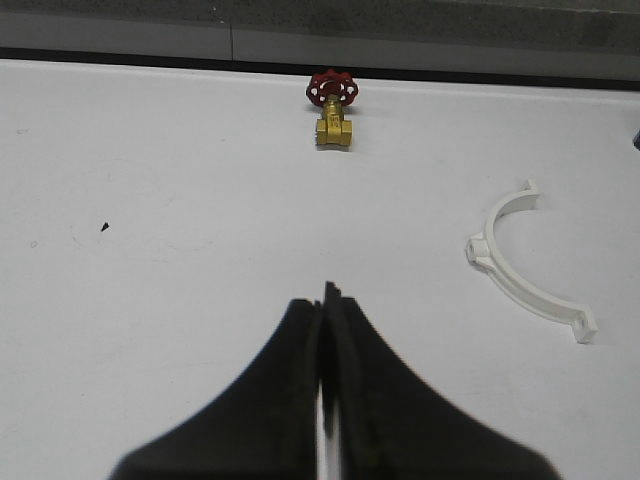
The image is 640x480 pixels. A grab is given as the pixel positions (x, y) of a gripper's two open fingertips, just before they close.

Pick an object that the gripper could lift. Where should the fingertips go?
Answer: [[452, 267], [512, 250]]

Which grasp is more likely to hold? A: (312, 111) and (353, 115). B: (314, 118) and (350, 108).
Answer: A

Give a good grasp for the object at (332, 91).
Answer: [[312, 111], [353, 115]]

